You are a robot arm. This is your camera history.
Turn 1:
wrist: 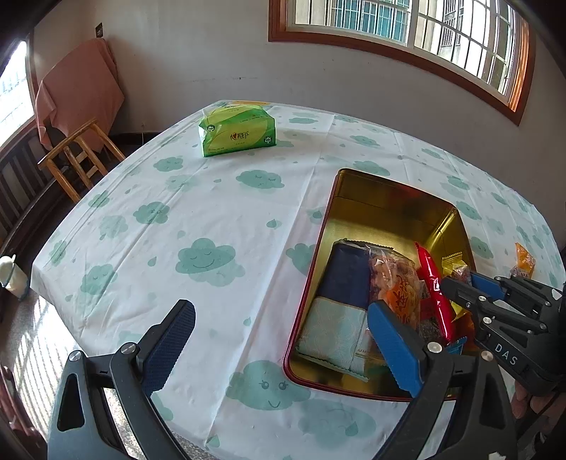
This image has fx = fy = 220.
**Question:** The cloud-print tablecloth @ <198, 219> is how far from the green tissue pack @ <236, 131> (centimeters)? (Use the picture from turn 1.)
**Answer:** roughly 18 cm

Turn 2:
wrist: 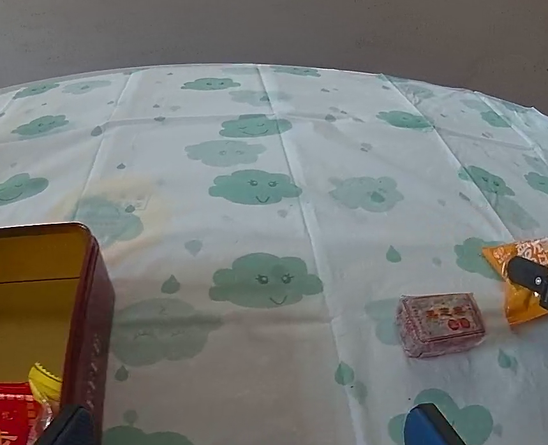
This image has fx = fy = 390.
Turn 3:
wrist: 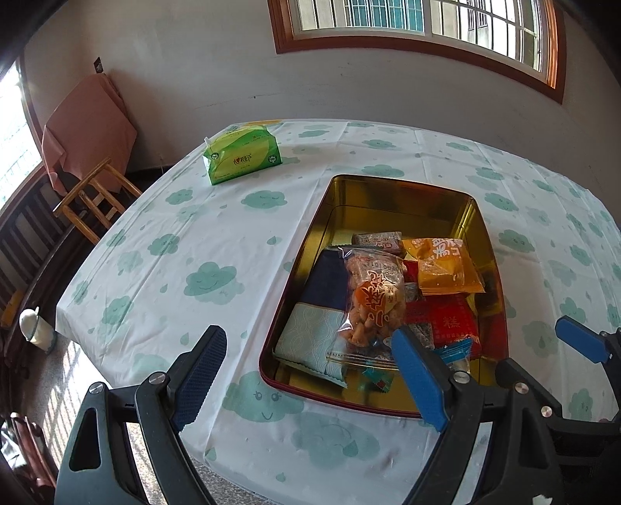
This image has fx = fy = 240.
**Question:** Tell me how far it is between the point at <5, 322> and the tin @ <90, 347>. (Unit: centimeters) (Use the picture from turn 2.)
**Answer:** roughly 9 cm

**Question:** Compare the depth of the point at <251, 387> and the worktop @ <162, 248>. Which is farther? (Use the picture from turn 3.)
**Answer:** the worktop @ <162, 248>

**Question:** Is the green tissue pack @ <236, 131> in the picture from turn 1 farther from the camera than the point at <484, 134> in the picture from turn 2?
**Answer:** no

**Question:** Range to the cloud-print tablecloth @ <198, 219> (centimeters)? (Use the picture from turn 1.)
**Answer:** roughly 26 cm

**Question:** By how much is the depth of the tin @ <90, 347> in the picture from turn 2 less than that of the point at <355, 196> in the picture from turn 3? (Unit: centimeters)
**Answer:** 12 cm

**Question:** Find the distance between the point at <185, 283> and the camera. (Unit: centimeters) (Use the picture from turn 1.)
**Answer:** roughly 21 cm

